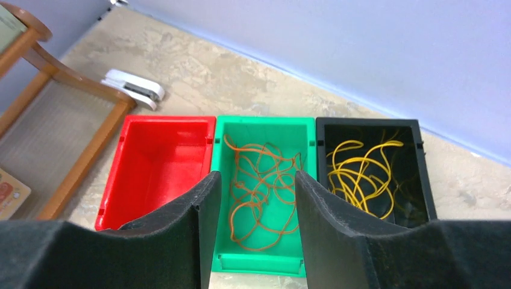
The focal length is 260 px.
Horizontally in the image, the black bin at (371, 132) is, relative to the white stapler, to the right.
The side of the image the black bin at (371, 132) must move toward to reach the red plastic bin at (162, 159) is the left.
Sliding the white stapler over to the red plastic bin at (162, 159) would move it in the image in this vertical direction: down.
